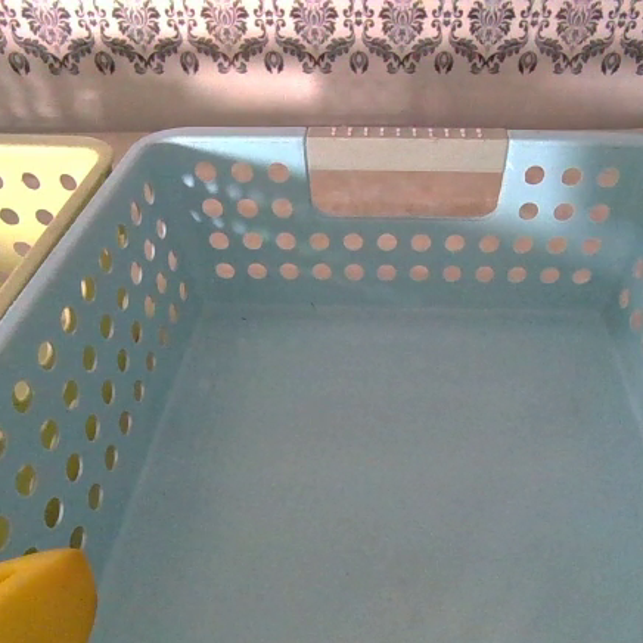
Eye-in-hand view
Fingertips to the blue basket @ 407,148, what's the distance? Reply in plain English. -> Approximately 7.3 inches.
